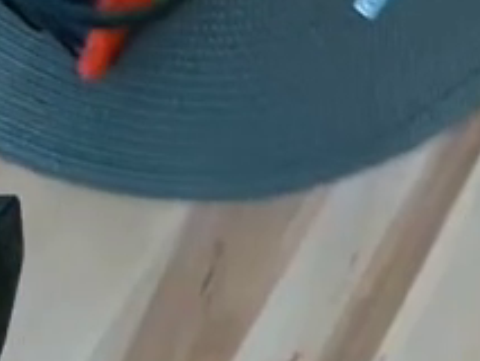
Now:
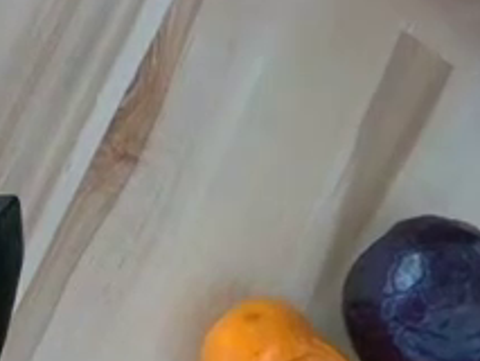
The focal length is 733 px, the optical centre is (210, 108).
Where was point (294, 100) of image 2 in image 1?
out of view
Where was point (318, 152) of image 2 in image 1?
out of view
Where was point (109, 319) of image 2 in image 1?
out of view
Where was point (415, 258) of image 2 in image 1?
out of view
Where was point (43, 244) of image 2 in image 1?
out of view
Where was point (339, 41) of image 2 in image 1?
out of view
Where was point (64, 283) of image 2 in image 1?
out of view
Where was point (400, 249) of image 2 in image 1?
out of view
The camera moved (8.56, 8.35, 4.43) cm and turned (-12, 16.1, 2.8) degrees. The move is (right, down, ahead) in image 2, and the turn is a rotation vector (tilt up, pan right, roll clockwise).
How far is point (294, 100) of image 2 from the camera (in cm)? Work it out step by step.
In image 1: out of view, so can't triangulate
Depth by eye ≈ 29.1 cm
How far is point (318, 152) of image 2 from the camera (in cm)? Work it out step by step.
In image 1: out of view, so can't triangulate
Depth by eye ≈ 29.3 cm
